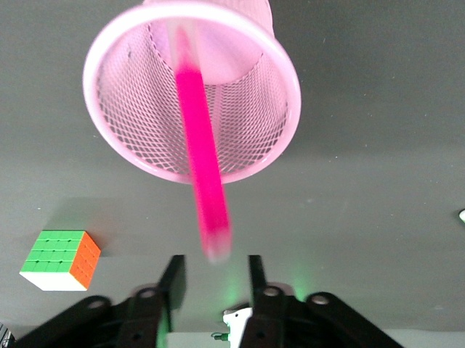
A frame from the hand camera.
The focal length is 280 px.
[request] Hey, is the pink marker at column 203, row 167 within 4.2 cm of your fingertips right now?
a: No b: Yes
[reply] a
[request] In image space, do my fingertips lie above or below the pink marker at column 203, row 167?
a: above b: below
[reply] b
